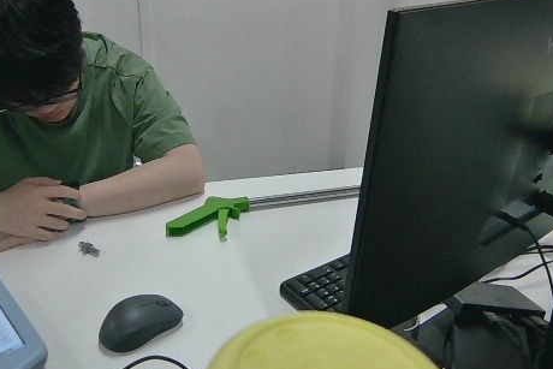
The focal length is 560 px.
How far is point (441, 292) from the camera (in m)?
0.583
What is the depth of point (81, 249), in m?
0.900
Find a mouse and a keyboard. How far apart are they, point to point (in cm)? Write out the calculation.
Mouse: pixel (137, 317), depth ≈ 70.7 cm
Keyboard: pixel (316, 290), depth ≈ 78.2 cm
Gap across the image ≈ 23.6 cm
Depth gap = 78.2 - 70.7 = 7.5 cm
Distance = sqrt(gap across the image^2 + depth gap^2) = sqrt(23.6^2 + 7.5^2) = 24.8 cm
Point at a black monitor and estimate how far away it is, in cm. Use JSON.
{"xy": [485, 77], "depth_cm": 47.7}
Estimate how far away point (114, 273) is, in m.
0.840
